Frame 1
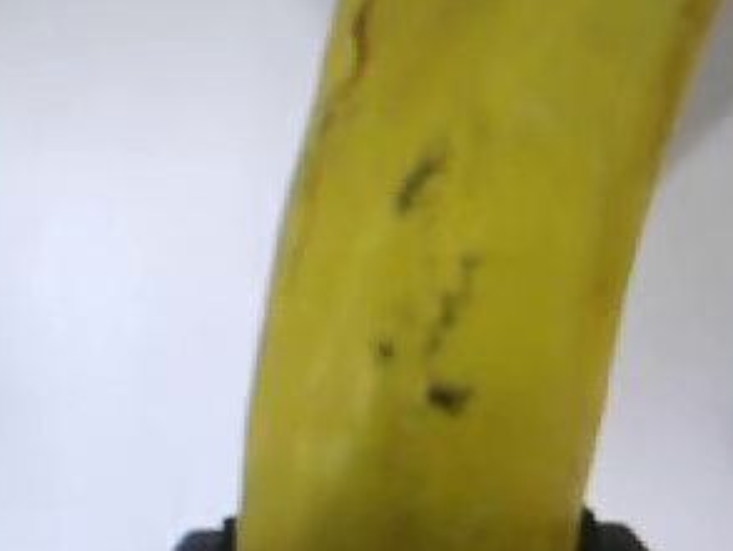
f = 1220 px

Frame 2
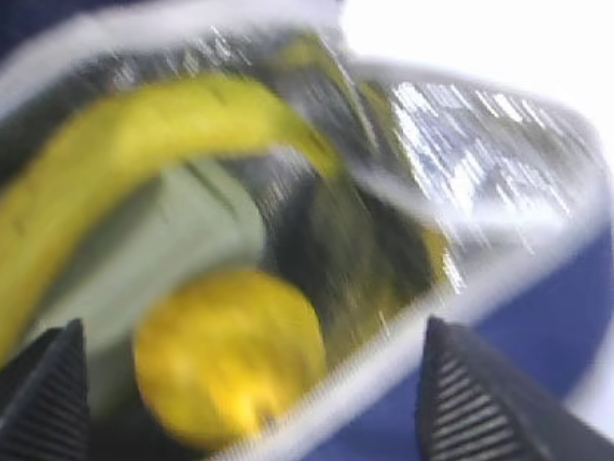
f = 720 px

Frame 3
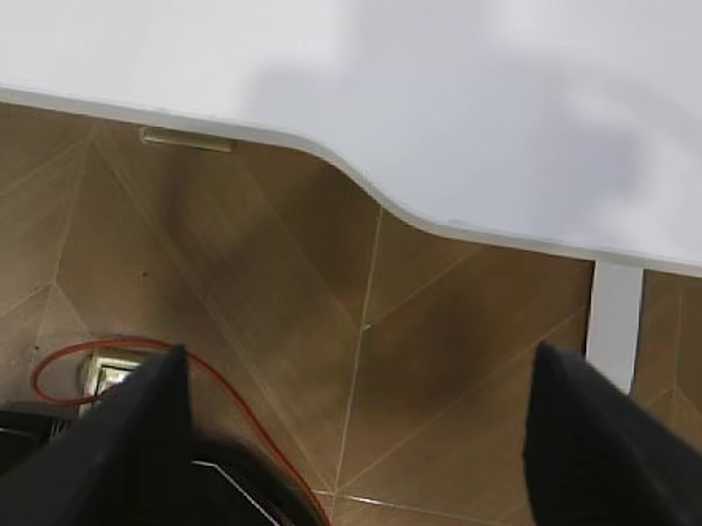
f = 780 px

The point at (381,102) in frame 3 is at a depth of 27.9 cm.
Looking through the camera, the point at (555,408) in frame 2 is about 9.3 cm away.
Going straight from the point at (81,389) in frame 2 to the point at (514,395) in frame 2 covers 6.6 cm.
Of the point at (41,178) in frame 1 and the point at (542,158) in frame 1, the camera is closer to the point at (542,158) in frame 1.
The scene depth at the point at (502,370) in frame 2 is 10.2 cm.
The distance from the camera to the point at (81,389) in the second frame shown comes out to 11.5 cm.
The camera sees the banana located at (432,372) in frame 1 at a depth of 9.5 cm.
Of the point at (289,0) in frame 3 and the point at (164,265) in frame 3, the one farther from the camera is the point at (164,265) in frame 3.
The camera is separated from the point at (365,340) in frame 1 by 9.6 cm.
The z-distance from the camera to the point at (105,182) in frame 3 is 109.9 cm.
